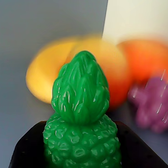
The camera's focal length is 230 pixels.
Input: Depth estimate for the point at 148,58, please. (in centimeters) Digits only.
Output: 22.9
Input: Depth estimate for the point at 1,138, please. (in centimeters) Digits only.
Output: 18.8
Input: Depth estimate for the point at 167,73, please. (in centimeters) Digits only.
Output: 20.6
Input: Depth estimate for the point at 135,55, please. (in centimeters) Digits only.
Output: 23.5
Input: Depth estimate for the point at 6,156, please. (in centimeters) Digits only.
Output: 17.2
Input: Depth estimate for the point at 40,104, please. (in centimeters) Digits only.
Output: 22.7
